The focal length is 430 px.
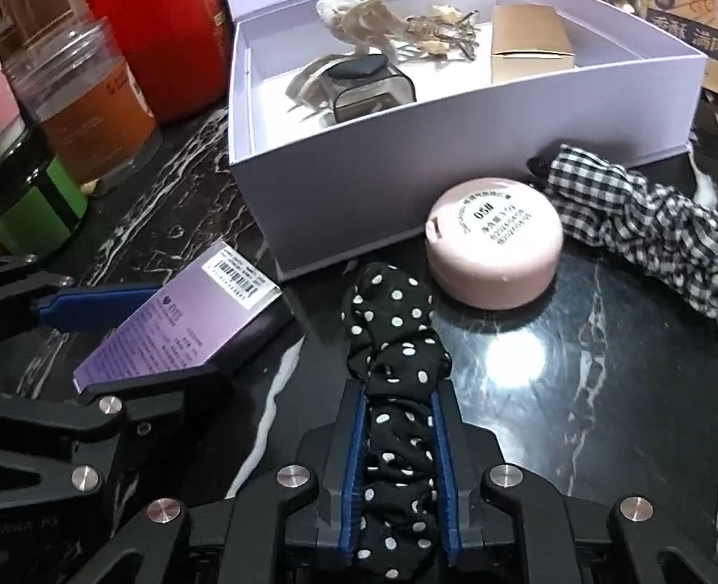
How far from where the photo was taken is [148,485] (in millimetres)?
134

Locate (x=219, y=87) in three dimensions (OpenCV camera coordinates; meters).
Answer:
(-0.116, -0.163, 0.307)

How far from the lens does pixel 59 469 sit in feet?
0.26

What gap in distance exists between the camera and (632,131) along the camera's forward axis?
0.517 ft

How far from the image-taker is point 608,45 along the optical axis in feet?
0.65

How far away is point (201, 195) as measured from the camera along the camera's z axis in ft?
0.77

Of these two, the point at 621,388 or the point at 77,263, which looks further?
the point at 77,263

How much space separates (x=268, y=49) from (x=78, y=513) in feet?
1.06

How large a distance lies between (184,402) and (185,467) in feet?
0.09

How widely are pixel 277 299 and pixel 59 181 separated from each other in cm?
19.8

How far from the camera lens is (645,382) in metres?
0.12

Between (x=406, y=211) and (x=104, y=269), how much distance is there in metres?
0.17

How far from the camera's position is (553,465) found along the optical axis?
11.0 centimetres

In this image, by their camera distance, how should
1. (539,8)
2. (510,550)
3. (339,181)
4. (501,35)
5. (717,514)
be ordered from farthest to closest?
1. (539,8)
2. (501,35)
3. (339,181)
4. (717,514)
5. (510,550)

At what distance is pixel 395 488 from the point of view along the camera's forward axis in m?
0.09

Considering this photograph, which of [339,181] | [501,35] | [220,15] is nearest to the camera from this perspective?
[339,181]

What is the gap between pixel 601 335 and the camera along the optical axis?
13.1 centimetres

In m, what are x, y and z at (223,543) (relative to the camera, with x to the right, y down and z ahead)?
(-0.025, 0.044, 0.064)

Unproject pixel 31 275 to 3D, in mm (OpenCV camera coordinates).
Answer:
(-138, -6, 142)

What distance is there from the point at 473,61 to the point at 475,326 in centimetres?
21.3

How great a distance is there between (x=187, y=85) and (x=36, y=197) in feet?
0.48

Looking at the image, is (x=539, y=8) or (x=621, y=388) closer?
(x=621, y=388)

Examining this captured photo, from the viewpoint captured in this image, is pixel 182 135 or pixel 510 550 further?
pixel 182 135
